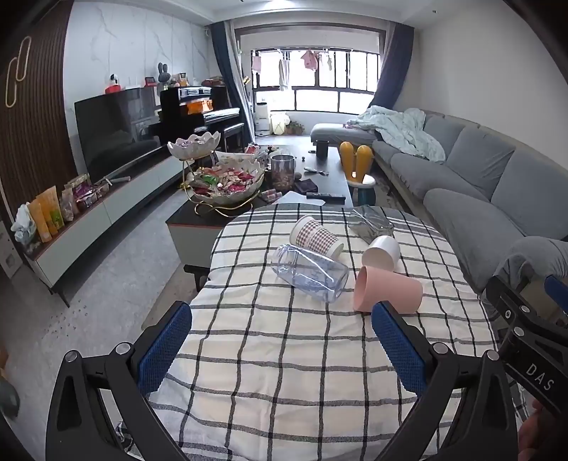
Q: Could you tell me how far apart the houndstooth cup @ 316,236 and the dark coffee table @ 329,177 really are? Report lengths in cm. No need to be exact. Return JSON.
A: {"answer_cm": 75}
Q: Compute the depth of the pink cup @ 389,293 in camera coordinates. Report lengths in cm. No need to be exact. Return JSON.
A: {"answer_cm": 29}
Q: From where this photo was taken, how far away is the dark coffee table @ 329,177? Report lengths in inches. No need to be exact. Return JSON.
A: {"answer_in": 42}
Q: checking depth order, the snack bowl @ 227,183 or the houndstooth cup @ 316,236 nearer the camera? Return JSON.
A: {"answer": "houndstooth cup"}
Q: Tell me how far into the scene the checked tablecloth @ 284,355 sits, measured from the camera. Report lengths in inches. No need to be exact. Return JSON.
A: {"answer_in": 11}
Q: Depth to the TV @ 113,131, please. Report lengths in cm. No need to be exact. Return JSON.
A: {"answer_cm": 127}
